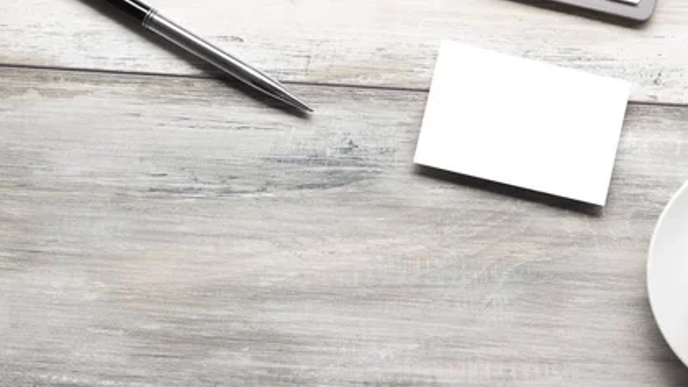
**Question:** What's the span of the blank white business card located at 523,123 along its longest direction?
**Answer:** 0.09m.

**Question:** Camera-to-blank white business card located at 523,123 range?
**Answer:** 0.70m.

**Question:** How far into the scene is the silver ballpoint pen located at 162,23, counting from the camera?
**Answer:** 0.71m.

